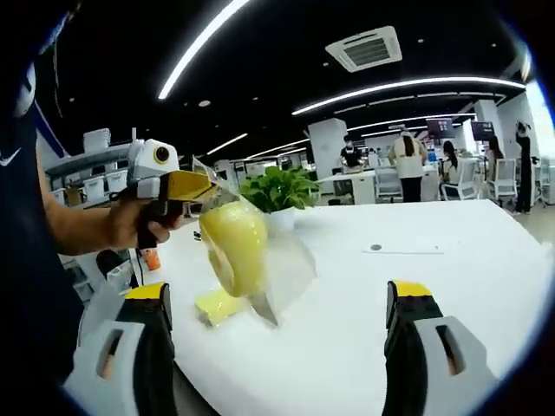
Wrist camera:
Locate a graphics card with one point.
I can't tell, because I don't see any graphics card.
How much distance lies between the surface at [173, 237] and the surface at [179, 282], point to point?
83.0 centimeters.
